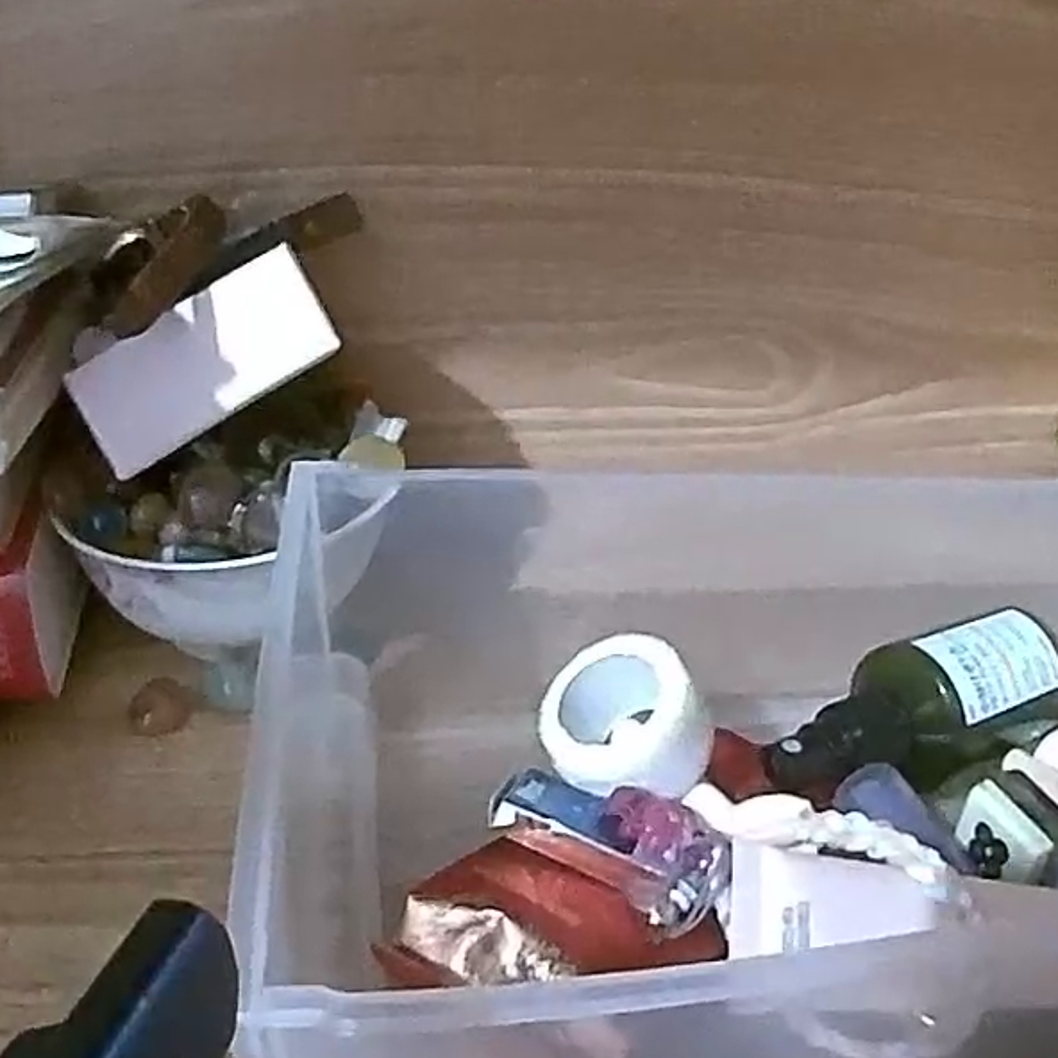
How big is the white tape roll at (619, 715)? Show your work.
Real size: about 4.0 cm
Edges: (540, 711), (710, 718)
Size in pixels = sqrt((710 - 540)^2 + (718 - 711)^2) = 170 px
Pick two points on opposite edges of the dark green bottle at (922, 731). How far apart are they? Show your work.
Real size: about 3.8 cm
Edges: (883, 646), (945, 779)
Size in pixels = sqrt((945 - 883)^2 + (779 - 646)^2) = 147 px
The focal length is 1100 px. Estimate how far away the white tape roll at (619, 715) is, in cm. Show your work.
Distance from the camera = focal length * real size / size in pixels = 1100 * 4.0 / 170 = 25.9 cm
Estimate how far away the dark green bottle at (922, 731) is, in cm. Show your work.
Distance from the camera = focal length * real size / size in pixels = 1100 * 3.8 / 147 = 28.4 cm
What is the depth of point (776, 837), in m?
0.23
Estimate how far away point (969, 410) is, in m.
0.44
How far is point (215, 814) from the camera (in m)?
0.27
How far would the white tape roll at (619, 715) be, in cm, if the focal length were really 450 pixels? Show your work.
Distance from the camera = focal length * real size / size in pixels = 450 * 4.0 / 170 = 10.6 cm
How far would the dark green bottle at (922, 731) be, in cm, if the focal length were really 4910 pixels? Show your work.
Distance from the camera = focal length * real size / size in pixels = 4910 * 3.8 / 147 = 126.9 cm
